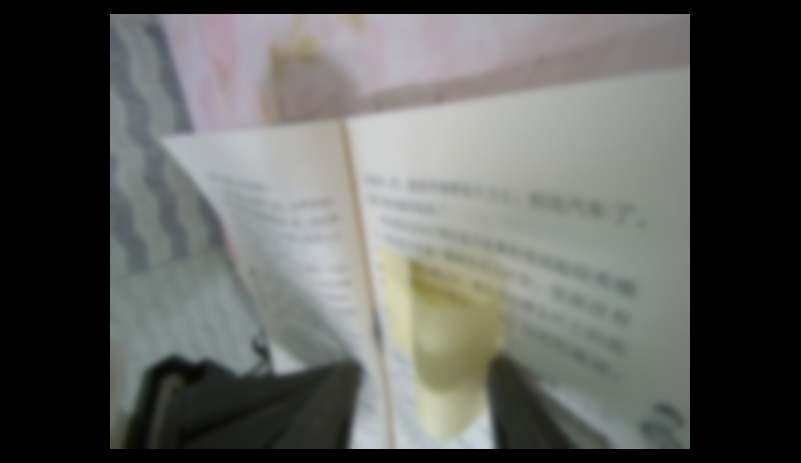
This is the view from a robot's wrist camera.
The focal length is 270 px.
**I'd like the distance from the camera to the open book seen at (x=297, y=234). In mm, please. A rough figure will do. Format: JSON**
{"value_mm": 130}

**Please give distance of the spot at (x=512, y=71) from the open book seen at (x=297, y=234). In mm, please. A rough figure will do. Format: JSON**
{"value_mm": 107}

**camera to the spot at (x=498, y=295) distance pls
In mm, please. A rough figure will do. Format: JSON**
{"value_mm": 85}

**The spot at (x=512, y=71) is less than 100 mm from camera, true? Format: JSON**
{"value": true}

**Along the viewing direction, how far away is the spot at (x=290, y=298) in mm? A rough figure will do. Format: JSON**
{"value_mm": 172}

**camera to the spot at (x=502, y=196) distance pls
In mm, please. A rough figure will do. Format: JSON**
{"value_mm": 74}

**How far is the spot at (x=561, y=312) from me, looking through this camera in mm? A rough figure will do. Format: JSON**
{"value_mm": 71}

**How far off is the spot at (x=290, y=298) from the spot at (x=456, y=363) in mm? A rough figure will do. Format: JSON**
{"value_mm": 116}

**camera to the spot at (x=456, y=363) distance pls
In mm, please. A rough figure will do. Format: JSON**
{"value_mm": 94}

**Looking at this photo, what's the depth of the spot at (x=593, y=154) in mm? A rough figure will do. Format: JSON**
{"value_mm": 56}

